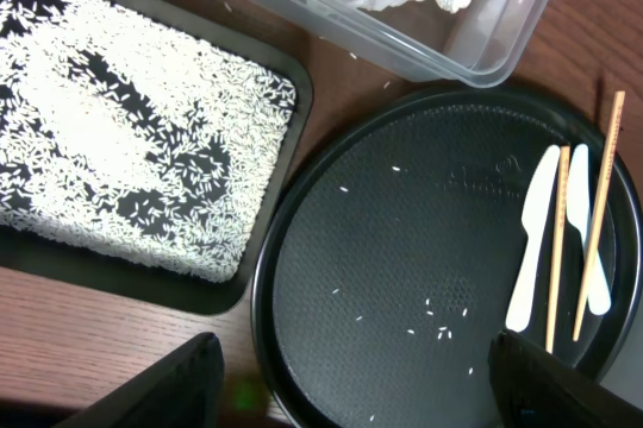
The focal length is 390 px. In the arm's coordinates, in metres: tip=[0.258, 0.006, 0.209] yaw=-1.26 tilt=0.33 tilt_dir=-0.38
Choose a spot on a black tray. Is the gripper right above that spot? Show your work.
Black tray: at (10, 249)
Where the gripper would land: (297, 204)
Gap right in the picture ~ -0.191 m
Gap up in the picture ~ -0.025 m
Picture right, in the arm's axes = (cos(yaw), sin(yaw)) = (cos(-1.26), sin(-1.26)) = (0.306, -0.952)
Picture up, in the arm's axes = (-sin(yaw), cos(yaw)) = (0.952, 0.306)
Move = gap right * picture right + gap up * picture up = -0.191 * (0.306, -0.952) + (-0.025) * (0.952, 0.306) = (-0.082, 0.174) m
Goal = tip + move = (0.258, 0.006) + (-0.082, 0.174) = (0.176, 0.180) m
Distance to move = sqrt((-0.082)**2 + 0.174**2) = 0.192 m
Lined up (within 0.02 m)? 0.192 >= 0.02, so no
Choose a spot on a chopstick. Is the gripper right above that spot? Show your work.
Chopstick: at (610, 146)
Where the gripper would land: (297, 204)
Gap right in the picture ~ 0.261 m
Gap up in the picture ~ 0.045 m
Picture right, in the arm's axes = (cos(yaw), sin(yaw)) = (cos(-1.26), sin(-1.26)) = (0.306, -0.952)
Picture up, in the arm's axes = (-sin(yaw), cos(yaw)) = (0.952, 0.306)
Move = gap right * picture right + gap up * picture up = 0.261 * (0.306, -0.952) + 0.045 * (0.952, 0.306) = (0.123, -0.235) m
Goal = tip + move = (0.258, 0.006) + (0.123, -0.235) = (0.381, -0.229) m
Distance to move = sqrt(0.123**2 + (-0.235)**2) = 0.265 m
Lined up (within 0.02 m)? 0.265 >= 0.02, so no
